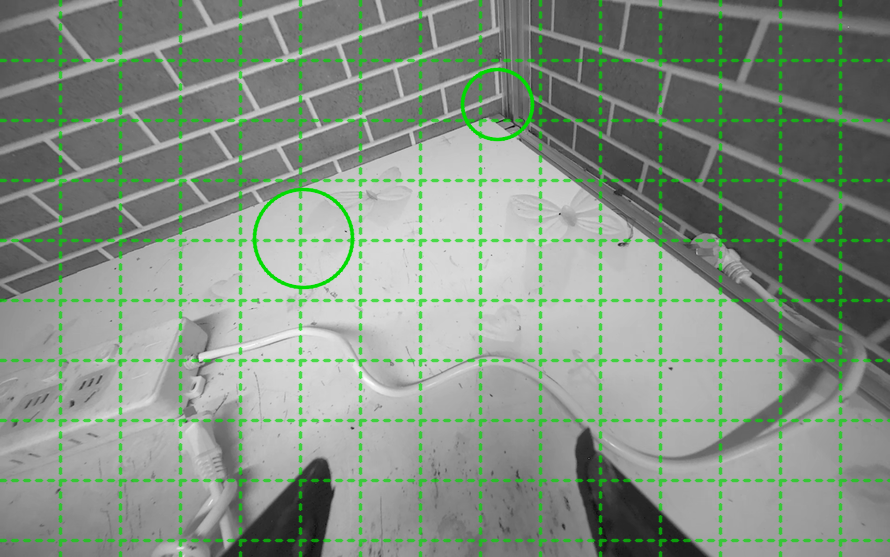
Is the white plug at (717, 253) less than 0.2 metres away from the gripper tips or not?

no

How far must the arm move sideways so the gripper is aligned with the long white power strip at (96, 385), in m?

0.274 metres left

